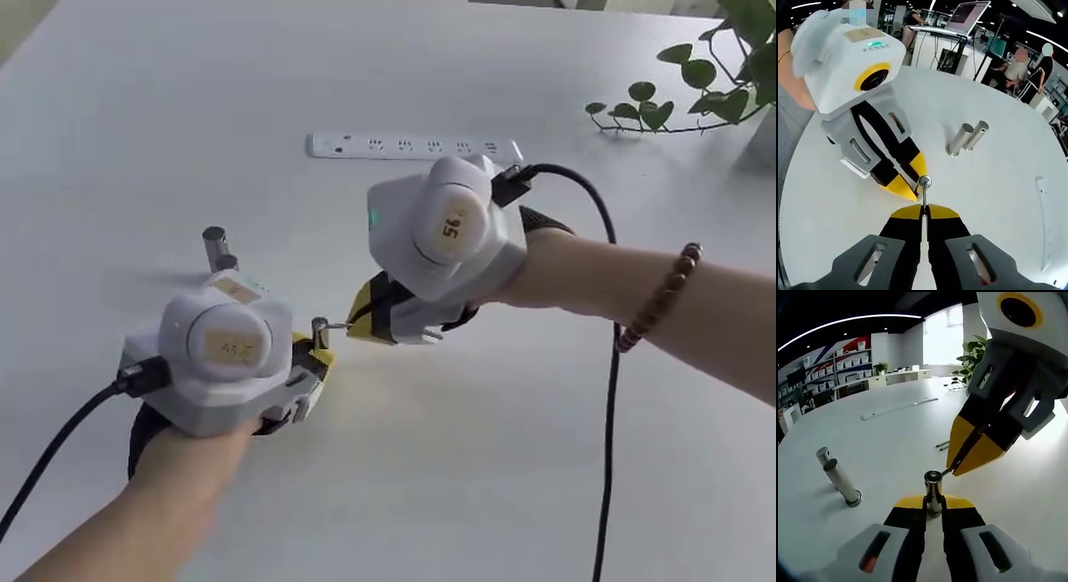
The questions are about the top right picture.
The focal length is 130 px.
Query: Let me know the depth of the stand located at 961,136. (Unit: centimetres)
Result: 19 cm
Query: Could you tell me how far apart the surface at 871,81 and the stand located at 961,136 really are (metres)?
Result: 0.15 m
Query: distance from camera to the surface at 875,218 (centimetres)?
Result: 14 cm
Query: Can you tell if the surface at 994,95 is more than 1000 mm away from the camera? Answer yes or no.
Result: no
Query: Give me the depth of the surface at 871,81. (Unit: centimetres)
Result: 8 cm
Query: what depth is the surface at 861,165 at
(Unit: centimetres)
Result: 10 cm
